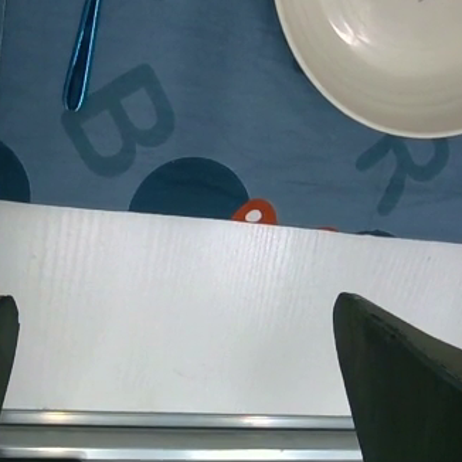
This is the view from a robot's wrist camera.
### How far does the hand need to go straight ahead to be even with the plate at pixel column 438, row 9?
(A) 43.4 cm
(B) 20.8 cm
(B) 20.8 cm

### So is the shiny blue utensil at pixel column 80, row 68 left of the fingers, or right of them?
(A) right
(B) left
(B) left

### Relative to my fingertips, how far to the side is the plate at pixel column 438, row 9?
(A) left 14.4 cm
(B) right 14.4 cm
(B) right 14.4 cm

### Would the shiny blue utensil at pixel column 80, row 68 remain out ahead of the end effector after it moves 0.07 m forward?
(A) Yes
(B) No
(A) Yes

